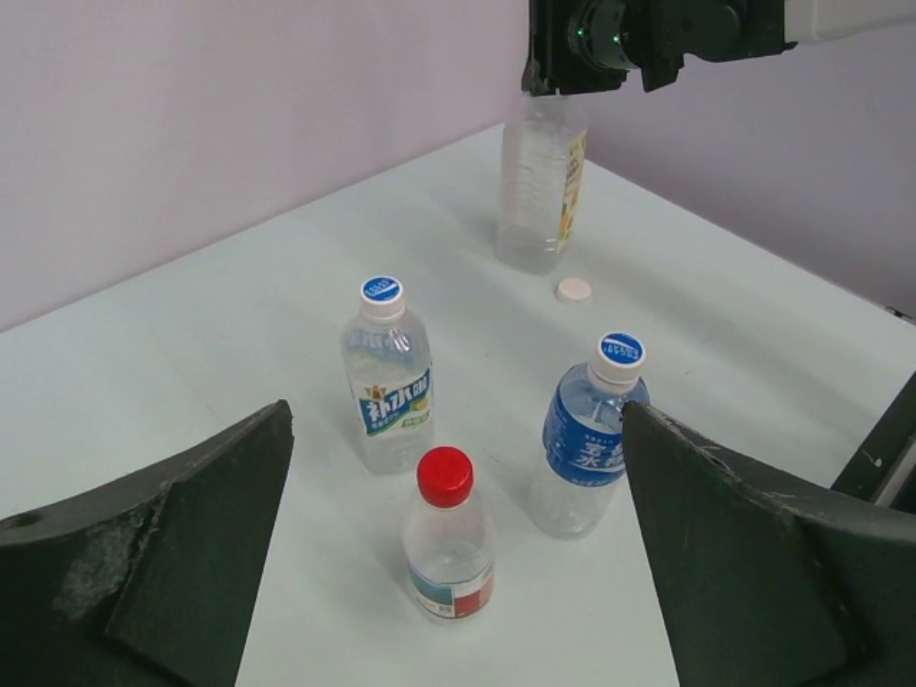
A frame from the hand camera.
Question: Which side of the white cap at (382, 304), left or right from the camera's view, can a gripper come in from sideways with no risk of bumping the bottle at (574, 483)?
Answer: Left.

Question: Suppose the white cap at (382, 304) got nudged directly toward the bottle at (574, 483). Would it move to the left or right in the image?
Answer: Right.

